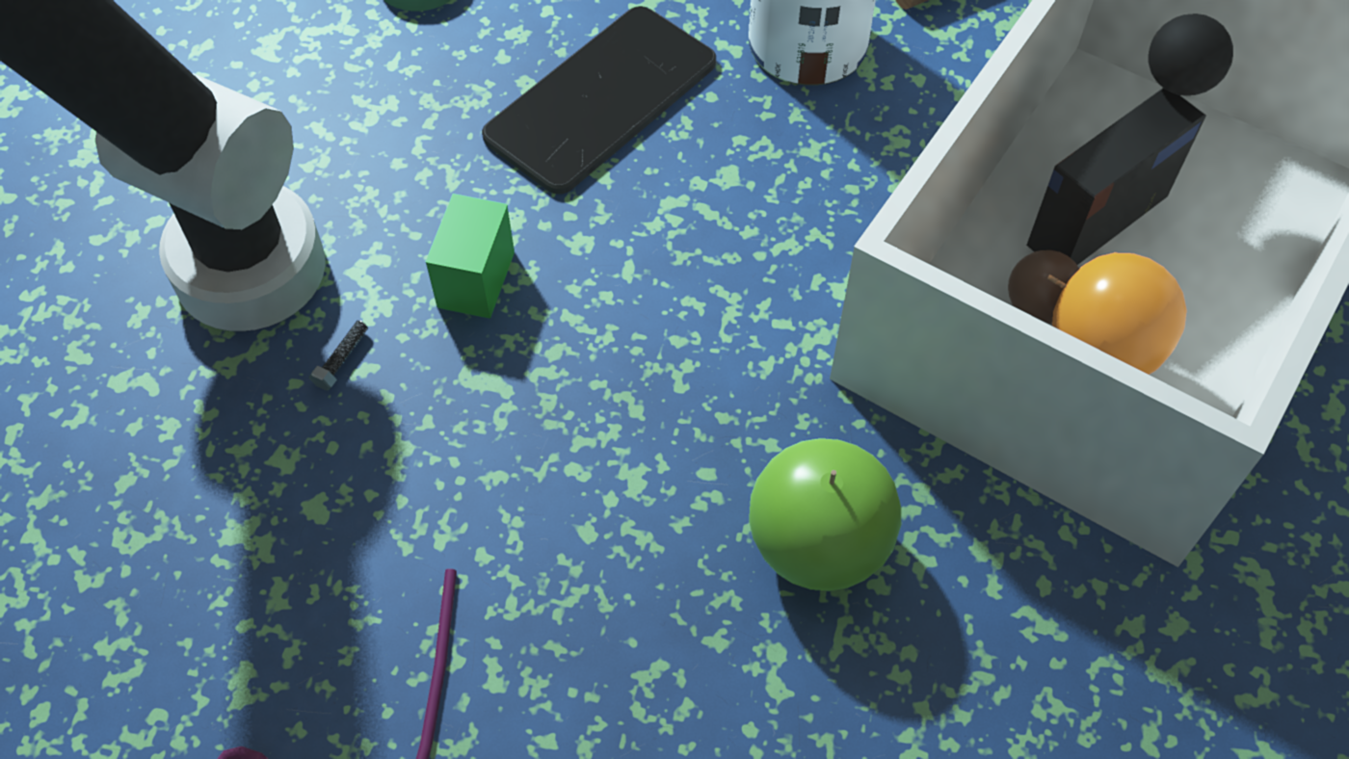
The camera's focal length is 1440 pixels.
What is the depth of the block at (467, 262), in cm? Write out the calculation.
Actual size: about 6.3 cm
Edge pixels: (450, 309), (490, 201)
Size in the image = sqrt((490 - 450)^2 + (309 - 201)^2) = 115 px
Distance = focal length * actual size / size in the image = 1440 * 6.3 / 115 = 78.9 cm
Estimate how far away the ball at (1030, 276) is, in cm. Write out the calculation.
Actual size: about 2.8 cm
Edge pixels: (1013, 267), (1060, 291)
Size in the image = sqrt((1060 - 1013)^2 + (291 - 267)^2) = 53 px
Distance = focal length * actual size / size in the image = 1440 * 2.8 / 53 = 76.1 cm
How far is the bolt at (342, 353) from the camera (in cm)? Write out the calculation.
Actual size: about 4.4 cm
Edge pixels: (316, 385), (366, 324)
Size in the image = sqrt((366 - 316)^2 + (385 - 324)^2) = 79 px
Distance = focal length * actual size / size in the image = 1440 * 4.4 / 79 = 80.2 cm
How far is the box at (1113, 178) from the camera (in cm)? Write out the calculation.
Actual size: about 11.5 cm
Edge pixels: (1026, 245), (1202, 111)
Size in the image = sqrt((1202 - 1026)^2 + (245 - 111)^2) = 221 px
Distance = focal length * actual size / size in the image = 1440 * 11.5 / 221 = 74.9 cm
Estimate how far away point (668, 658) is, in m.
0.691
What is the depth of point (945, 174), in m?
0.724
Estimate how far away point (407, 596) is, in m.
0.707
